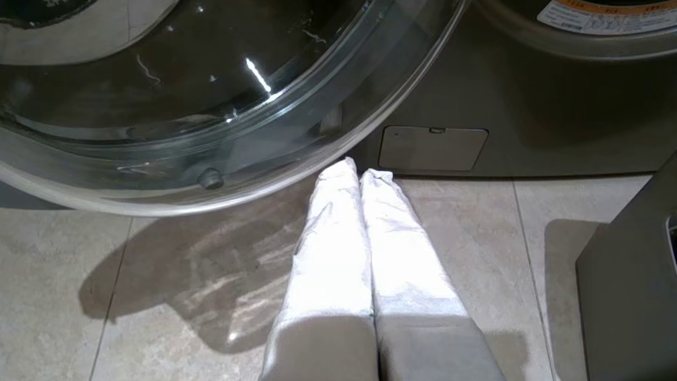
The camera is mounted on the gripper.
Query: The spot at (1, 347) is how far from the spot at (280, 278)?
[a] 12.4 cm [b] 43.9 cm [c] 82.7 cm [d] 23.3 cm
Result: b
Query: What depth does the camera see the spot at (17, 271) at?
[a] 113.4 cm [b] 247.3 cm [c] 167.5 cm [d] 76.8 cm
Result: d
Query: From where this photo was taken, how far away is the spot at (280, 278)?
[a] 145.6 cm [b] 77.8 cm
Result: b
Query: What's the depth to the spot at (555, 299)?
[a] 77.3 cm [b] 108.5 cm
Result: a
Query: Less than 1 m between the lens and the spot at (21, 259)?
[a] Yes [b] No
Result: a
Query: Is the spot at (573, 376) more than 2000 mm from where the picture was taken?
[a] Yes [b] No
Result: b
